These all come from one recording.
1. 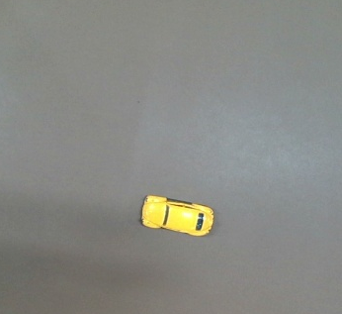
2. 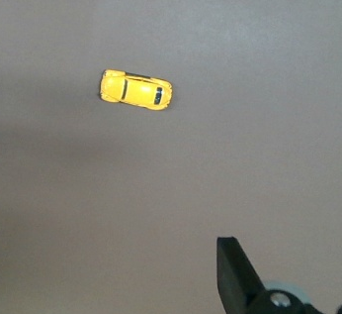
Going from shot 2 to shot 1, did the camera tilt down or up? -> up
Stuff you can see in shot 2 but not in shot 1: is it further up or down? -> down
